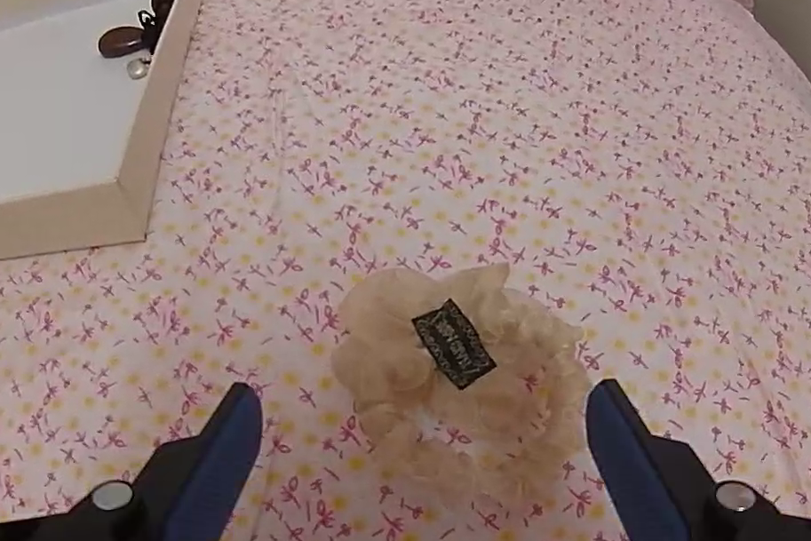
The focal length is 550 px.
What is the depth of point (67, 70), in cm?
27.2
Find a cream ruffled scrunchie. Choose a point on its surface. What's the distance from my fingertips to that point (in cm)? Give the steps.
Where the fingertips would meet: at (425, 390), depth ≈ 12.9 cm
Cream ruffled scrunchie: at (520, 416), depth ≈ 15.1 cm
Forward = object depth - fingertip depth = 15.1 - 12.9 = 2.2 cm
Right of the fingertips ≈ 2.8 cm
Down from the fingertips ≈ 1.4 cm
Straight-line distance = √(forward² + right² + down²) = √(2.2² + 2.8² + 1.4²) = 3.8 cm
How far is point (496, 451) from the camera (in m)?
0.147
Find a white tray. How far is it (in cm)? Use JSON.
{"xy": [31, 147], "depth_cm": 22.9}
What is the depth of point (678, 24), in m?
0.330
